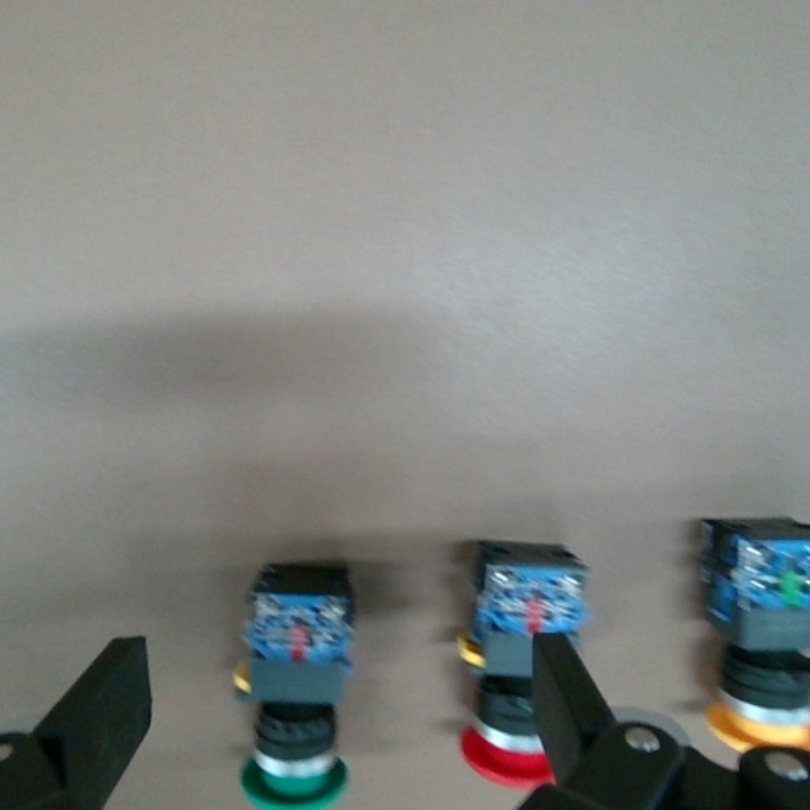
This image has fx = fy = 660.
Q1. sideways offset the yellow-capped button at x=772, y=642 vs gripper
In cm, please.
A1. Right 14.1 centimeters

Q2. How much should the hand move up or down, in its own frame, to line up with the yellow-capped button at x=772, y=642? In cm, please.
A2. Down 2.4 centimeters

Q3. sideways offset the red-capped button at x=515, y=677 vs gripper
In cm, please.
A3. Right 5.6 centimeters

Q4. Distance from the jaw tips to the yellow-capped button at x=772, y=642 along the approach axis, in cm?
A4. 4.8 centimeters

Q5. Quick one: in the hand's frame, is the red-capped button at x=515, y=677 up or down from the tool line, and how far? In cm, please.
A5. Down 3.9 centimeters

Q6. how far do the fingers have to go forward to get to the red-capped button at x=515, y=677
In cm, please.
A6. 5.4 centimeters

